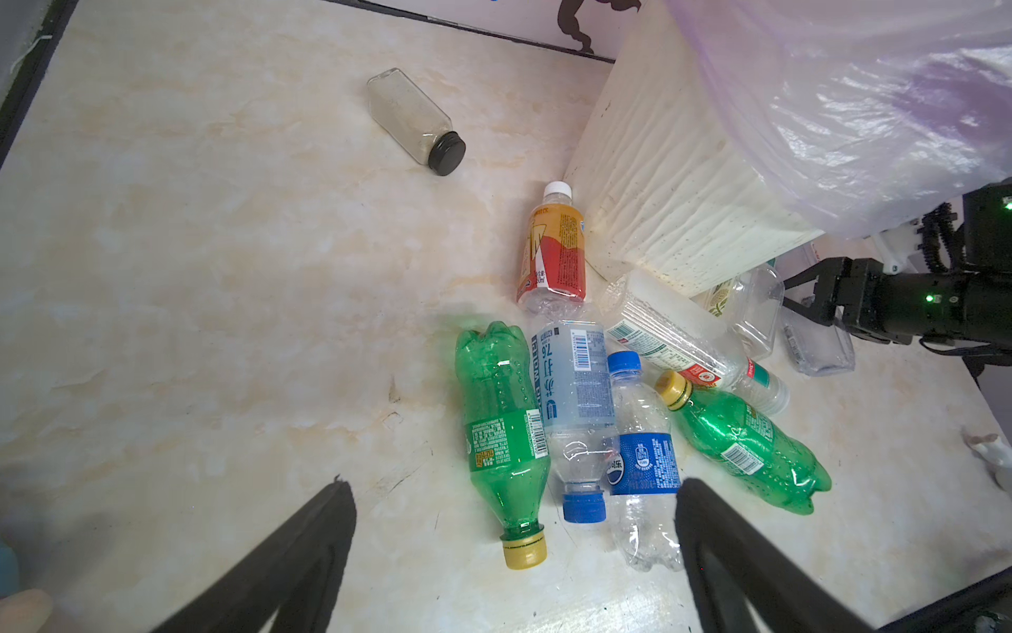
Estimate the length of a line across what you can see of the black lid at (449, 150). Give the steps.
Real span ≈ 4.0 cm
Edge pixels: (431, 168), (461, 139)
Span in pixels = sqrt((461 - 431)^2 + (168 - 139)^2) = 42 px
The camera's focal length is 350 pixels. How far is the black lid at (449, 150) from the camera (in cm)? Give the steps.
Depth = focal length * real span / span in pixels = 350 * 4.0 / 42 = 33.3 cm
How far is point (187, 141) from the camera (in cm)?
31.8
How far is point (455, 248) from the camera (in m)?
0.352
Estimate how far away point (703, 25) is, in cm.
19.7
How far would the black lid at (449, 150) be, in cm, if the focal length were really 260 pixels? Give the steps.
Depth = focal length * real span / span in pixels = 260 * 4.0 / 42 = 24.8 cm
